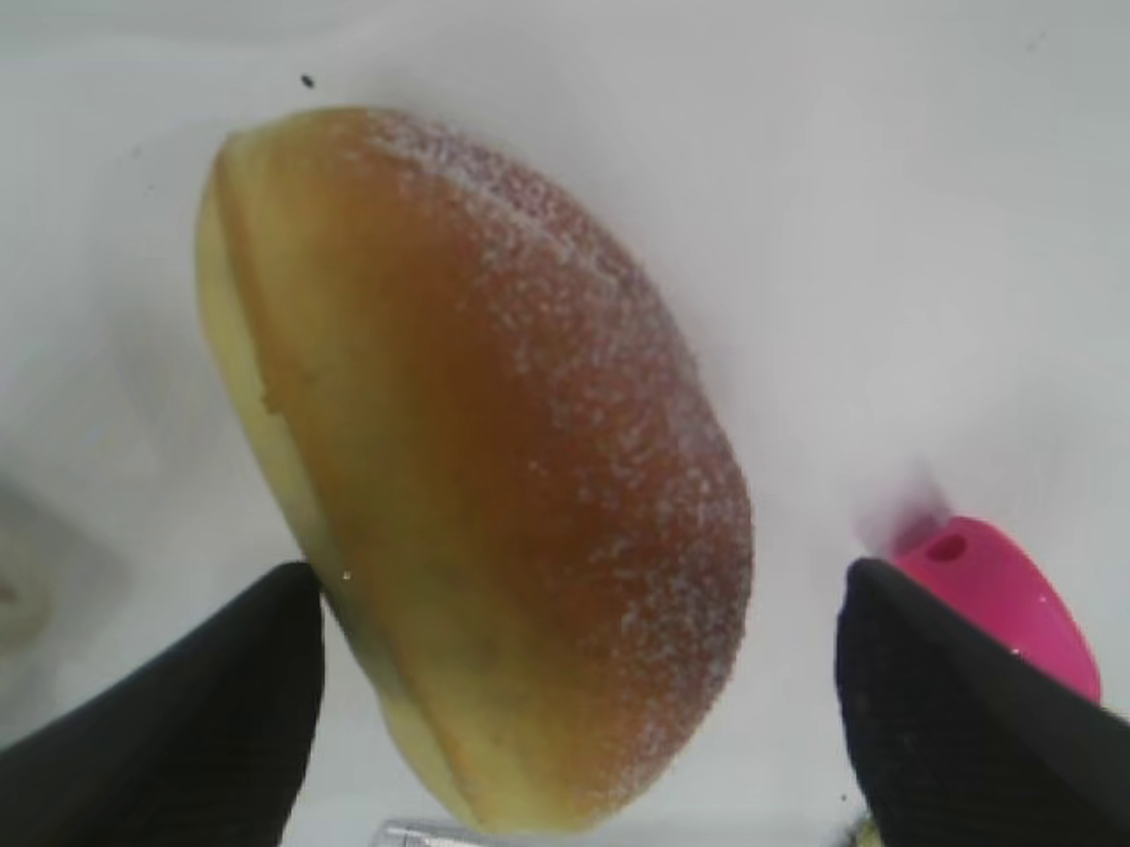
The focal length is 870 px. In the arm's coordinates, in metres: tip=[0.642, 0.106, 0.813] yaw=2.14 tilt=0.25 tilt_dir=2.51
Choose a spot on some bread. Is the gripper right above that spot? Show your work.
Bread: at (488, 440)
Spot straight below the gripper: (582, 623)
Gap right in the image ≈ -0.014 m
Gap up in the image ≈ 0.032 m
Image right, in the arm's axes = (cos(yaw), sin(yaw)) = (cos(2.14), sin(2.14)) = (-0.539, 0.842)
Image up, in the arm's axes = (-sin(yaw), cos(yaw)) = (-0.842, -0.539)
Move = gap right × image right + gap up × image up = -0.014 × (-0.539, 0.842) + 0.032 × (-0.842, -0.539) = (-0.019, -0.029) m
New position = tip + move = (0.642, 0.106) + (-0.019, -0.029) = (0.623, 0.077) m
Distance to move = √((-0.019)² + (-0.029)²) = 0.035 m
Lined up (within 0.02 m)? 0.035 ≥ 0.02, so no
